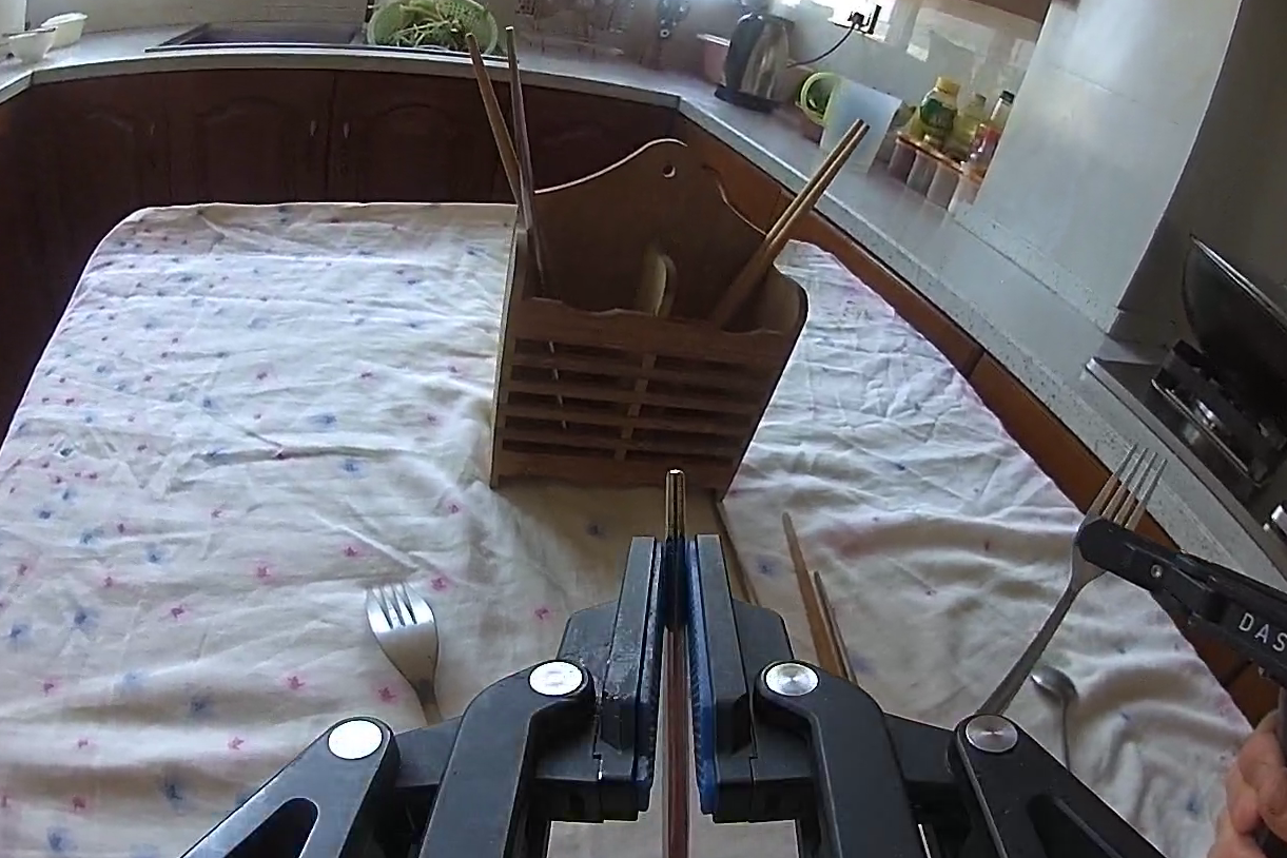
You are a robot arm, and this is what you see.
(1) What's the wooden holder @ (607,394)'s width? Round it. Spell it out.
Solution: Fifteen centimetres
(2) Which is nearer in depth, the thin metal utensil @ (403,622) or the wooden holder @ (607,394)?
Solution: The thin metal utensil
